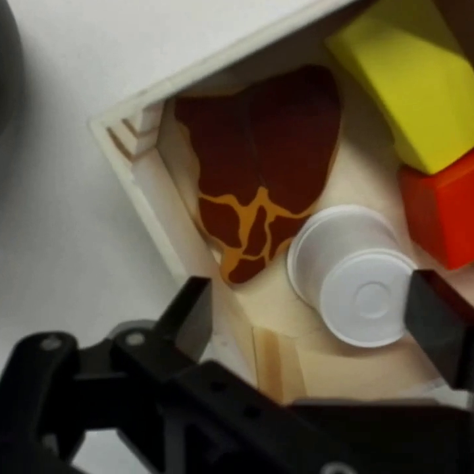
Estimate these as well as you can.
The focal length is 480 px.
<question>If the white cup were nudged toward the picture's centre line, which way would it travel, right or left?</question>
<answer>left</answer>
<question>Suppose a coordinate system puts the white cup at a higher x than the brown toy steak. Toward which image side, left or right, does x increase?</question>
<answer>right</answer>
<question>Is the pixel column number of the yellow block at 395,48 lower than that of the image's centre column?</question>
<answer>no</answer>
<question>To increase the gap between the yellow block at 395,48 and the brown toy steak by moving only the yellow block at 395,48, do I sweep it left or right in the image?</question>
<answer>right</answer>
